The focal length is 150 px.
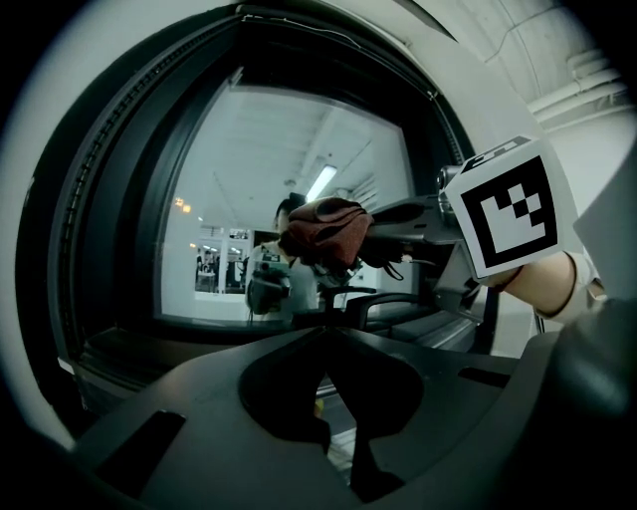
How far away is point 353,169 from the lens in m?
2.20

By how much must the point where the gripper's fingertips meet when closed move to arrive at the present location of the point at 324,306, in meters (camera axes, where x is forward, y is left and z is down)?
(0.135, 0.001, 0.033)

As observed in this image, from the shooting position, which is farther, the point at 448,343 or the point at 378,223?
the point at 448,343

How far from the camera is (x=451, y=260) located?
8.4 centimetres

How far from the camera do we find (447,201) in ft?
0.28

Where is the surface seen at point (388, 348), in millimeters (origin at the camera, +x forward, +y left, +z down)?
(62, -32, 45)

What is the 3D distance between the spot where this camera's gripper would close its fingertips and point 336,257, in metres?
0.06

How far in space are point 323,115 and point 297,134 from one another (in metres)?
0.44

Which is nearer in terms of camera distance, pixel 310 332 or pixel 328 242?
pixel 310 332

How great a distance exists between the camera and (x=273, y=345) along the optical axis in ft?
0.24

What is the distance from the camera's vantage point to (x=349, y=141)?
5.510 ft

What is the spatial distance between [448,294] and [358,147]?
2.26m

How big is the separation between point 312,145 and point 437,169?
1.84 metres

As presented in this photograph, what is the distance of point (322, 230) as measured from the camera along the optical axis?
0.13 m

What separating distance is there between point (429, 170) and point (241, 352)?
59.5 cm

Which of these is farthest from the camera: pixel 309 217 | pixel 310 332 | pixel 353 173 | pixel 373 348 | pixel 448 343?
pixel 353 173

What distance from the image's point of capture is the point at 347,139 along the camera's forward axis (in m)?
1.65

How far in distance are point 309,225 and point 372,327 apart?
152 mm

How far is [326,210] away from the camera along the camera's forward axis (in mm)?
141

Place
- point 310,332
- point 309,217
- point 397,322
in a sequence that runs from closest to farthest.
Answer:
point 310,332, point 309,217, point 397,322

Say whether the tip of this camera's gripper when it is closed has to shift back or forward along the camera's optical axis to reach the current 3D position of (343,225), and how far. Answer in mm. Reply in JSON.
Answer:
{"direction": "forward", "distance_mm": 30}

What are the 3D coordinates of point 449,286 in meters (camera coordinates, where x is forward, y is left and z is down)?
(0.091, -0.095, 0.023)

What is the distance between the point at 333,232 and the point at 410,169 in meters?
0.54

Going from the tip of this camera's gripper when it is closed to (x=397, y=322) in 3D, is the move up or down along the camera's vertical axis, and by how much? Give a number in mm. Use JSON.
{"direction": "down", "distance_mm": 80}

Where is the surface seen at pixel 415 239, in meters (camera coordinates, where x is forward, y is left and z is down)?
(0.103, -0.072, -0.012)

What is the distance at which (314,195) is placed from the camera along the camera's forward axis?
2.59m

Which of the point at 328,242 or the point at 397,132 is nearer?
the point at 328,242
